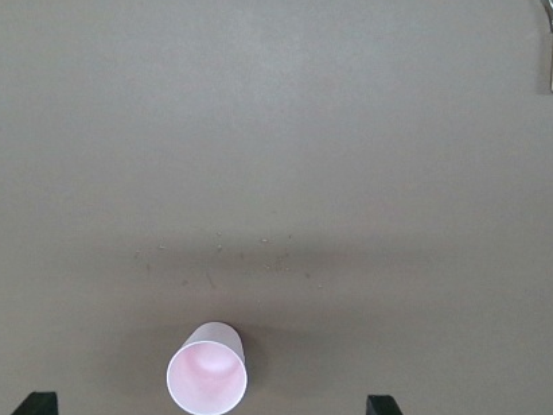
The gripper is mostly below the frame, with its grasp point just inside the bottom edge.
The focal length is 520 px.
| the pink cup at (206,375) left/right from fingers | Left by 3.4 cm. |
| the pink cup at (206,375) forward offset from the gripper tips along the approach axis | 37.1 cm. |
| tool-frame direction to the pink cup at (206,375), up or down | Down. |
